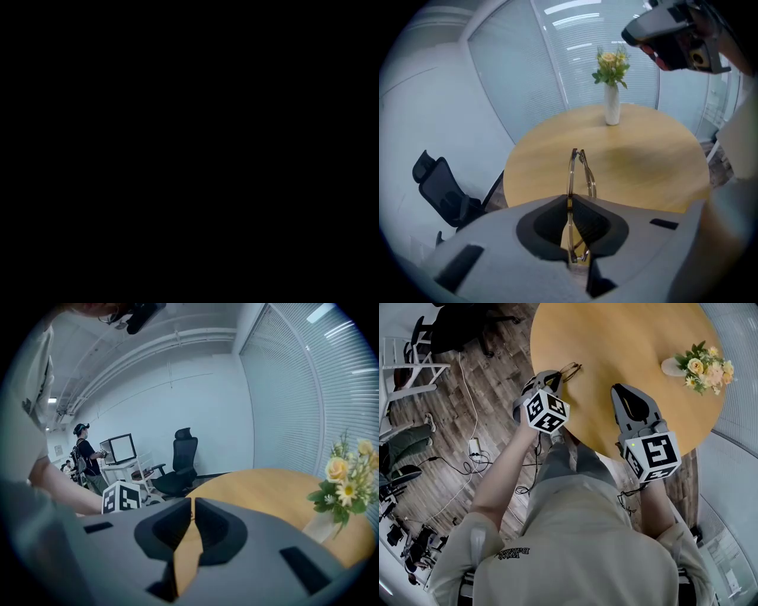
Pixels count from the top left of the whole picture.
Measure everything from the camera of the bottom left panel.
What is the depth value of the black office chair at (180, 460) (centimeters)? 147.1
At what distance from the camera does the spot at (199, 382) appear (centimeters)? 146.2
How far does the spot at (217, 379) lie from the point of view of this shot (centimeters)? 140.9
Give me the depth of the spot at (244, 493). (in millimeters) 410
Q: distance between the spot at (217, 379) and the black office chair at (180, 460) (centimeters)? 168.8
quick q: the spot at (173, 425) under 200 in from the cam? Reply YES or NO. YES
